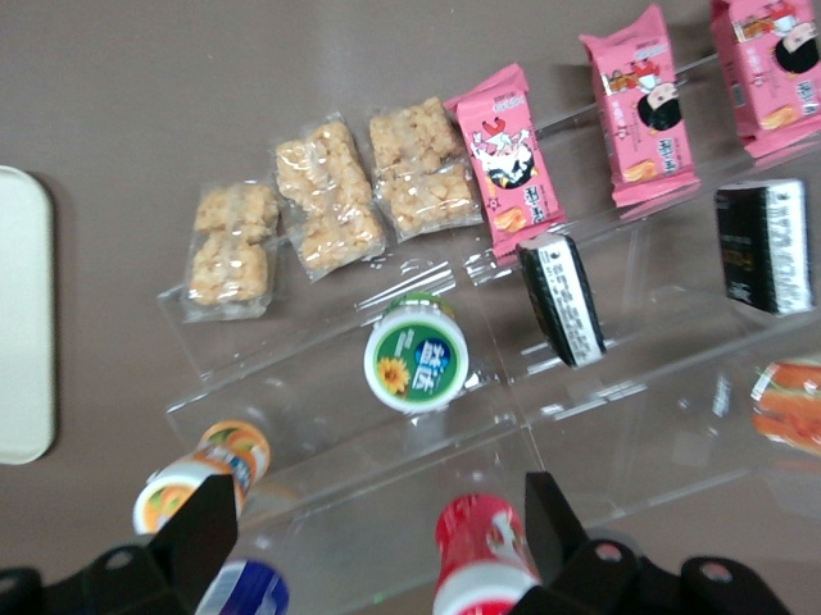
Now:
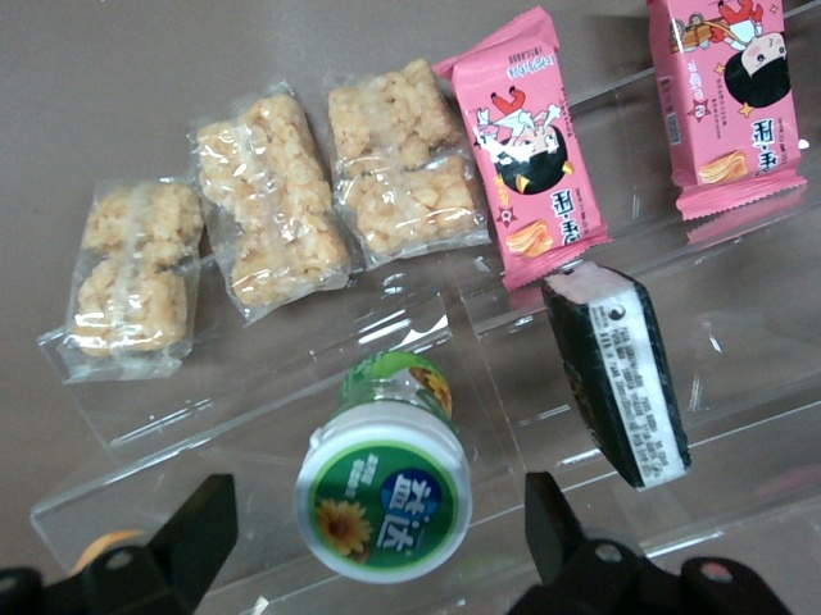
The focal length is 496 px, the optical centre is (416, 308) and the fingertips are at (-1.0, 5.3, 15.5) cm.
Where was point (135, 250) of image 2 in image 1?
[233, 230]
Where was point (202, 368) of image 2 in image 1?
[274, 320]
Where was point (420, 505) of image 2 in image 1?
[438, 361]
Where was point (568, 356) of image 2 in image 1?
[531, 288]
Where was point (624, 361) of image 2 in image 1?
[561, 285]
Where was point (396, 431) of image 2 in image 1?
[424, 317]
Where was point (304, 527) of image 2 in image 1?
[371, 375]
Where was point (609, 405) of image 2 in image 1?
[553, 312]
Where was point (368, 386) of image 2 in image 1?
[402, 306]
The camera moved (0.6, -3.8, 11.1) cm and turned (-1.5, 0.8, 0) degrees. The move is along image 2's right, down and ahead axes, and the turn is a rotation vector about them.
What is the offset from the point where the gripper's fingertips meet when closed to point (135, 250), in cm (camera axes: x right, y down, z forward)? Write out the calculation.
Match in image 1: (233, 230)
Lens distortion: small
Corrected for the turn = (233, 230) rotated by (1.5, -0.8, 0) degrees = (224, 216)
Disparity in x = 224 - 135 = 89 px
Pixels from centre = 224 - 416 = -192 px
Depth = (focal length × move right - pixels from centre × move ahead) / disparity = (496 × 0.6 - (-192) × 11.1) / 89 = (297.6 - (-2131.2)) / 89 = 2428.8 / 89 = 27.3 cm
Right of the camera = (x - centre x) × depth / focal length = (135 - 416) × 27.3 / 496 = -15.5 cm
Down from the camera = (y - centre y) × depth / focal length = (250 - 308) × 27.3 / 496 = -3.2 cm
Offset = (right, down, depth) - fingertips = (-15.5, -3.2, 27.3) - (-1.0, 5.3, 15.5) = (-14.5, -8.5, 11.8) cm
If I closed now, would that point be between the fingertips? no
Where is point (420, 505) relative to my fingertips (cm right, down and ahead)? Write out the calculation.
Match in image 1: (438, 361)
Lens distortion: small
Corrected for the turn = (438, 361) rotated by (1.5, -0.8, 0) degrees = (431, 348)
Disparity in y = 348 - 505 = -157 px
Pixels from centre = 348 - 308 = 40 px
Depth = (focal length × move down - pixels from centre × move ahead) / disparity = (496 × (-3.8) - 40 × 11.1) / (-157) = (-1884.8 - 444) / (-157) = -2328.8 / (-157) = 14.8 cm
Right of the camera = (x - centre x) × depth / focal length = (420 - 416) × 14.8 / 496 = 0.1 cm
Down from the camera = (y - centre y) × depth / focal length = (505 - 308) × 14.8 / 496 = 5.9 cm
Offset = (right, down, depth) - fingertips = (0.1, 5.9, 14.8) - (-1.0, 5.3, 15.5) = (1.1, 0.6, -0.7) cm
If I closed now, would that point be between the fingertips? yes
